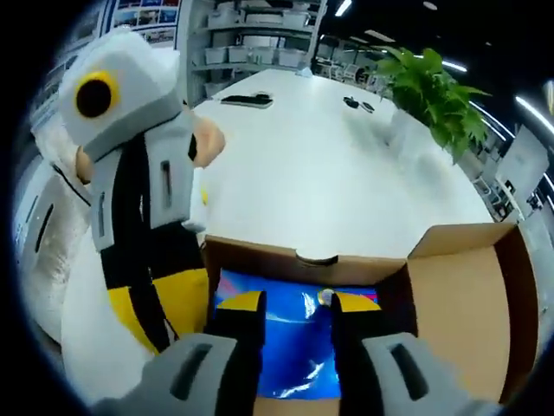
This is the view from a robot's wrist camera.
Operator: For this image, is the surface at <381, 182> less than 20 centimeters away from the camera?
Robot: No.
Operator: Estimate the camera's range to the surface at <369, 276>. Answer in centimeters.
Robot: About 13.1 centimeters.
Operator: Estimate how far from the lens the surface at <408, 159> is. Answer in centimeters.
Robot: About 43.7 centimeters.
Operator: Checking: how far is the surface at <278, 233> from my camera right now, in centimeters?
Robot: About 22.4 centimeters.
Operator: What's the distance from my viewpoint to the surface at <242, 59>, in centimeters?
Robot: About 148.9 centimeters.
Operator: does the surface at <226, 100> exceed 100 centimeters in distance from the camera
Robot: No.
